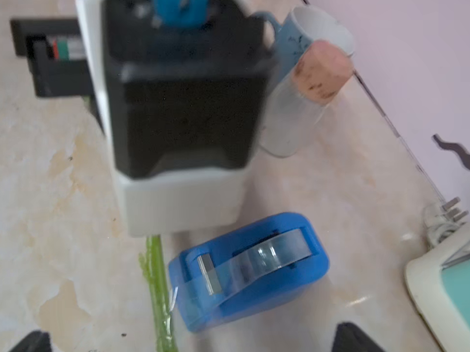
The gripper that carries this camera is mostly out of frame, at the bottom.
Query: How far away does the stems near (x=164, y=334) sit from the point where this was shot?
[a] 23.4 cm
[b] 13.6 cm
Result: [a]
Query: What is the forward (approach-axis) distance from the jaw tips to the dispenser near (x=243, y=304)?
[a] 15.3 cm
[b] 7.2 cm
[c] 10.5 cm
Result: [c]
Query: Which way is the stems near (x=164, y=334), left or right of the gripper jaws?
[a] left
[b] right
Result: [a]
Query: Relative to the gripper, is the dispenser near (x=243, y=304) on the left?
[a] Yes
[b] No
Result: [b]
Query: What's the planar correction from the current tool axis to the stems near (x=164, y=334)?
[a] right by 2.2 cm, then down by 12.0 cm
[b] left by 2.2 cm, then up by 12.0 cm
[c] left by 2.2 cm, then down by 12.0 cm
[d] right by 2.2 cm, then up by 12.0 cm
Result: [c]
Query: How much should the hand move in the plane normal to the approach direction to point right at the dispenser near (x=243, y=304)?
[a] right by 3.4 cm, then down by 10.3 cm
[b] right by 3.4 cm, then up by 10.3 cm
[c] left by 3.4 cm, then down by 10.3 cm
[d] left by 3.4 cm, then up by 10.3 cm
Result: [a]
